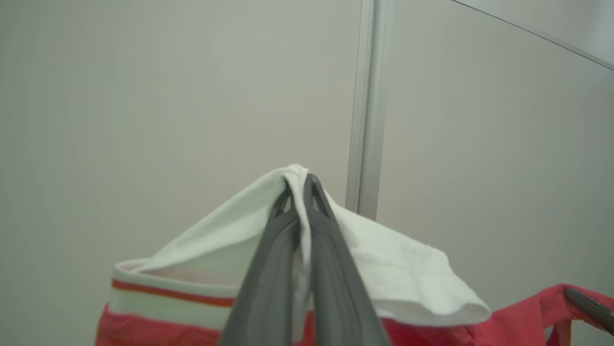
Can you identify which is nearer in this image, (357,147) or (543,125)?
(357,147)

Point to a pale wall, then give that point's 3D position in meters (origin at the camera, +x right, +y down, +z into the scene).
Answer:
[144, 96], at (-0.246, -0.104, 0.349)

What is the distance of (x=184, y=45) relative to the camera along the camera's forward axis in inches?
14.34

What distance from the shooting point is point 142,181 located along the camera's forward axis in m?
0.348

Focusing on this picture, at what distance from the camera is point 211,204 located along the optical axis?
0.376 metres

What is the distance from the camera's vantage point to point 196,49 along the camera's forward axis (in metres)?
0.369

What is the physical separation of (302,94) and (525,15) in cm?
61.8

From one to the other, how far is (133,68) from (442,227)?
0.642m

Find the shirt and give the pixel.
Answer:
[407,274]

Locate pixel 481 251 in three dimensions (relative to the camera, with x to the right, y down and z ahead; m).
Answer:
(0.409, 0.200, 0.534)

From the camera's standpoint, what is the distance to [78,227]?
32.6cm

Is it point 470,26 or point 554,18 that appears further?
point 554,18

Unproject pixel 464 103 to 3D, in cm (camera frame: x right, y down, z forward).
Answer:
(34.8, -13.8, 50.9)

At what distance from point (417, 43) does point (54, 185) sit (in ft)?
2.194

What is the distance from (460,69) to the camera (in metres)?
0.506

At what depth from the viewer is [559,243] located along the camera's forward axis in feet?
2.019

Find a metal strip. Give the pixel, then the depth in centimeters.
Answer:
[372,96], 45.6 centimeters

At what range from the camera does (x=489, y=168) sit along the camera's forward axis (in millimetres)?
532

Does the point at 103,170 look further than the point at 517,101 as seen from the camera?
No

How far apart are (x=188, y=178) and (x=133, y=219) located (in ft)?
0.327
